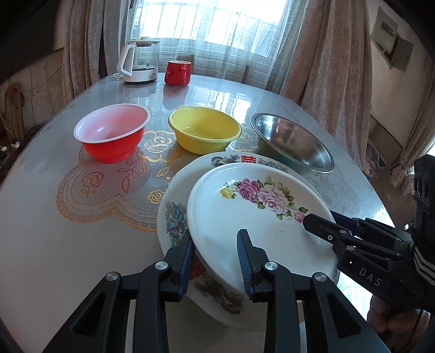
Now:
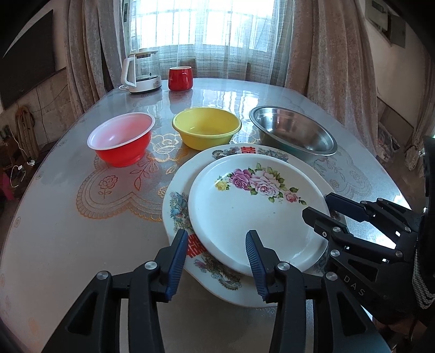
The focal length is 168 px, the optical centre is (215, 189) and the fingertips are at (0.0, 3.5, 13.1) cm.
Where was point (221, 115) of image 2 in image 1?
[220, 118]
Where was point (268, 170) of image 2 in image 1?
[278, 185]
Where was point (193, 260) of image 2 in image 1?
[193, 283]
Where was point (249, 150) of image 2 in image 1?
[249, 159]
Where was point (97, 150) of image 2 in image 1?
[83, 142]
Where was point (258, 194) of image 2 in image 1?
[266, 209]
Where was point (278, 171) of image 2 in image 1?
[289, 188]
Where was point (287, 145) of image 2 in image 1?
[286, 157]
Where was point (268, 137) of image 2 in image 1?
[267, 146]
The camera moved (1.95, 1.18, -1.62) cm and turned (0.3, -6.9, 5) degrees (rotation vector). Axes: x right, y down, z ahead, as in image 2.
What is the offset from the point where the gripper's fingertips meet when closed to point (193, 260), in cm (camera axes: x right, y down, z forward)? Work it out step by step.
Same point in image 1: (193, 283)
Lens distortion: significant, but it mostly cancels in the depth
Corrected for the turn = (193, 283) rotated by (-0.3, 6.9, -5) degrees = (222, 284)
Shift in x = 222 − 193 = 29 px
Pixels from centre = 222 − 215 = 7 px
Depth = (focal length × move right − pixels from centre × move ahead) / shift = (168 × 1.95 − 7 × (-1.62)) / 29 = (327.6 − (-11.34)) / 29 = 338.94 / 29 = 11.7 cm
Right of the camera ≈ -1.7 cm
Down from the camera ≈ 5.3 cm
Offset = (right, down, depth) − fingertips = (-1.7, 5.3, 11.7) − (0.0, 3.5, 13.1) = (-1.7, 1.8, -1.4) cm
Would closing now pinch that exact spot? maybe
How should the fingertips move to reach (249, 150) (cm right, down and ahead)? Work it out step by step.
Same point in image 1: (249, 159)
Lens distortion: small
Corrected for the turn = (249, 159) rotated by (-0.3, 6.9, -5) degrees = (268, 155)
Shift in x = 268 − 249 = 19 px
Pixels from centre = 268 − 215 = 53 px
Depth = (focal length × move right − pixels from centre × move ahead) / shift = (168 × 1.95 − 53 × (-1.62)) / 19 = (327.6 − (-85.86)) / 19 = 413.46 / 19 = 21.8 cm
Right of the camera ≈ 4.5 cm
Down from the camera ≈ -5.3 cm
Offset = (right, down, depth) − fingertips = (4.5, -5.3, 21.8) − (0.0, 3.5, 13.1) = (4.5, -8.8, 8.7) cm
Would closing now pinch that exact spot? no
